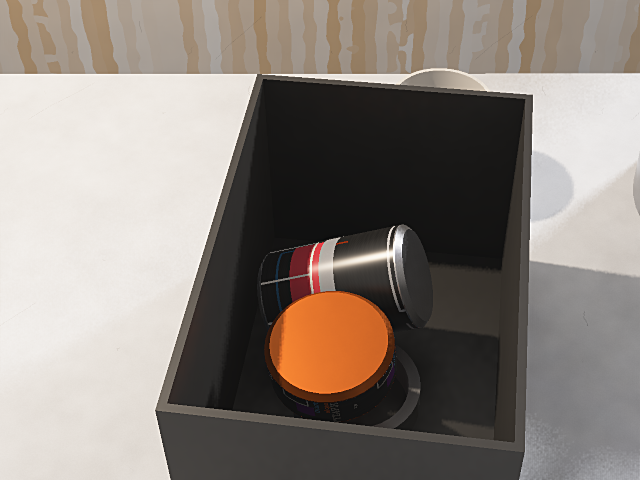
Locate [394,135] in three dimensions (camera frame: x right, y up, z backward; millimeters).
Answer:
(56, 78, -821)

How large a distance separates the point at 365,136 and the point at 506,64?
65.6 centimetres

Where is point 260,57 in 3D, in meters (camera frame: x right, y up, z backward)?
(-0.078, 0.238, -1.430)

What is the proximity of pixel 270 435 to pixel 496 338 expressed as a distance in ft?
0.958

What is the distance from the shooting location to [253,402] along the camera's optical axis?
805mm

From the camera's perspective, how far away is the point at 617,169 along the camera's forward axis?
3.196 ft

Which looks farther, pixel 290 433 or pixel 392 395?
pixel 392 395

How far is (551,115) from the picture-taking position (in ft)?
3.370

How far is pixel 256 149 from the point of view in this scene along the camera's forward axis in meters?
0.800

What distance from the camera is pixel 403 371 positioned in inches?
31.45

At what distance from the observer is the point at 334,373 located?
693 mm

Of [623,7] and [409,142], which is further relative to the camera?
[623,7]

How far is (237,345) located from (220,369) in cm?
5.6

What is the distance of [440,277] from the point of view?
886 millimetres

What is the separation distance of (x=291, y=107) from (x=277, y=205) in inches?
4.14

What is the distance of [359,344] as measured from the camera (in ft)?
2.312

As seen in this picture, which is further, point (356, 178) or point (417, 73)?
point (417, 73)
